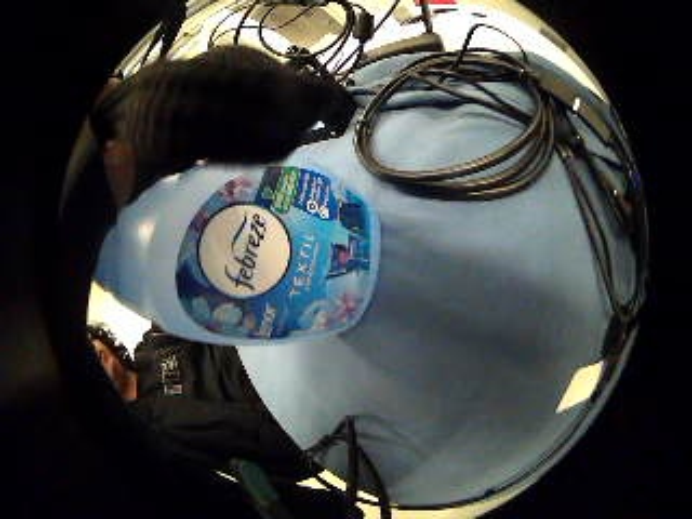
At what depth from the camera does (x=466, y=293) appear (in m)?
0.07

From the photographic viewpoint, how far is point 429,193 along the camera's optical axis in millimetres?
90

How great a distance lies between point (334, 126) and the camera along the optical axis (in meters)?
0.16

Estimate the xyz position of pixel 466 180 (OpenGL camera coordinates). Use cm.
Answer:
(6.4, 3.8, -7.7)

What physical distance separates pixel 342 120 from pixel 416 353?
22.7 cm

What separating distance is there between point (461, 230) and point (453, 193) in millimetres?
22

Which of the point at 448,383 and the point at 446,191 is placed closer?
the point at 448,383

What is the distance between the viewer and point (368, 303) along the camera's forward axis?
9.7 cm

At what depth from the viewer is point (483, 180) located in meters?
0.07

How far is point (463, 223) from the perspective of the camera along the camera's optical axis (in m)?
0.07

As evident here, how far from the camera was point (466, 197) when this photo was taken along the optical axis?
76 millimetres

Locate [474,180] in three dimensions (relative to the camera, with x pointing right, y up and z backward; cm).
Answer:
(6.2, 3.5, -6.9)

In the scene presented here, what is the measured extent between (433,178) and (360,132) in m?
0.09

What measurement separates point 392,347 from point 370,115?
186 millimetres

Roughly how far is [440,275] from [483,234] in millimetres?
30

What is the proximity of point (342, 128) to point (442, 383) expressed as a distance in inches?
9.37

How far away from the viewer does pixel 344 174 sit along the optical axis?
0.14 metres

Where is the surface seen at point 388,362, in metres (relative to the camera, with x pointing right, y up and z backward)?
(0.021, -0.064, -0.083)

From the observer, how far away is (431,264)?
0.266 ft
